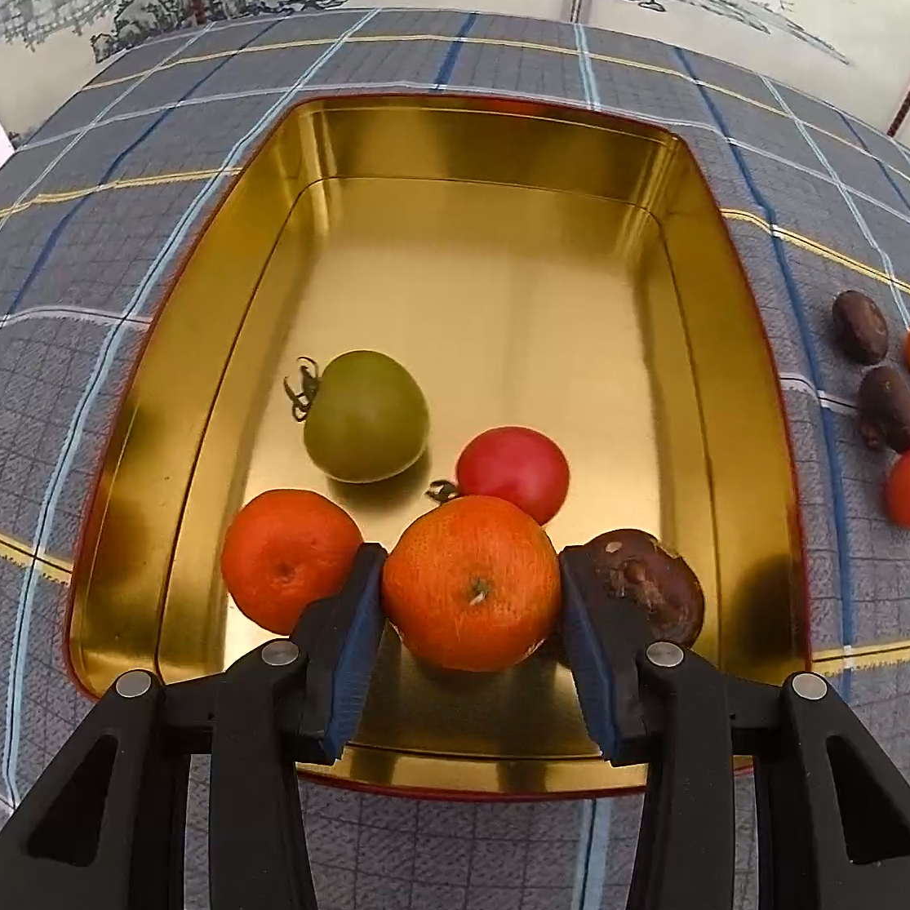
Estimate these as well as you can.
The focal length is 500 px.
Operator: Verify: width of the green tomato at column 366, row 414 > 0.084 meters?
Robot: no
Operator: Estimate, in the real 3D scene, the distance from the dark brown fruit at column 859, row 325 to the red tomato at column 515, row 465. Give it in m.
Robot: Roughly 0.182 meters.
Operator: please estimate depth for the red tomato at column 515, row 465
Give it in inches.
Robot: Maybe 5.2 inches.
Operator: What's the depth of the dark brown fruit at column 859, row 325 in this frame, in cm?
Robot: Somewhere near 17.6 centimeters.
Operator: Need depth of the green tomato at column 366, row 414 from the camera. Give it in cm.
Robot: Depth: 13.2 centimeters.
